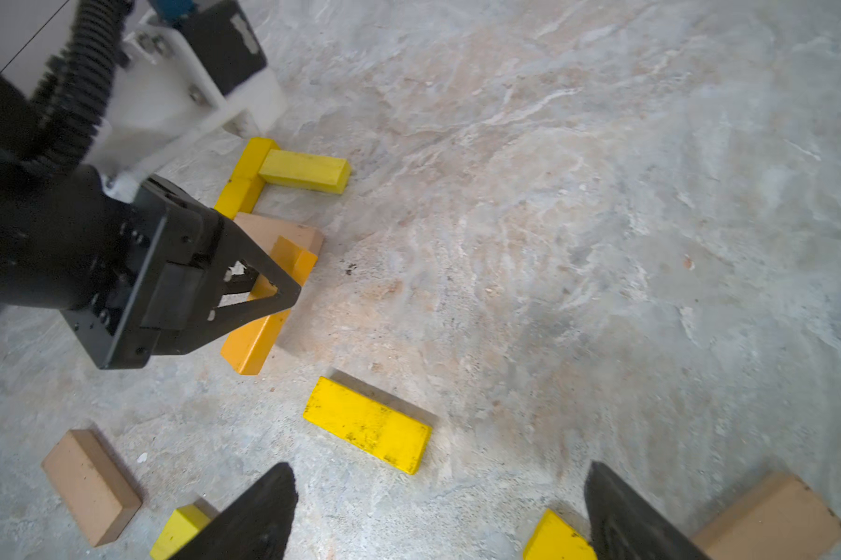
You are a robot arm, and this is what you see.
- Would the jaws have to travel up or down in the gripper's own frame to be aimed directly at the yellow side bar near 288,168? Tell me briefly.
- Go up.
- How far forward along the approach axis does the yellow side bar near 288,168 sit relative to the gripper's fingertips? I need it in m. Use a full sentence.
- The gripper's remaining advance to be level with the yellow side bar near 288,168 is 0.27 m.
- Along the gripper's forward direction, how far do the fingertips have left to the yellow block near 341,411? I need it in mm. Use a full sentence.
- Moving straight along its axis, the tool tip reaches the level of the yellow block near 341,411 after 106 mm.
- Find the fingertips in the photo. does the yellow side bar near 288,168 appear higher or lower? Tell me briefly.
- The yellow side bar near 288,168 is higher in the photo.
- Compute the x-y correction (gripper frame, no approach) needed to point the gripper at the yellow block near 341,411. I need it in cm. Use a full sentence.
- It's 7 cm left and 8 cm down in the gripper's frame.
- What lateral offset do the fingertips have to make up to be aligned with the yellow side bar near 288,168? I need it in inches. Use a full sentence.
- Laterally, the yellow side bar near 288,168 lies away from the gripper tips by 6 in left.
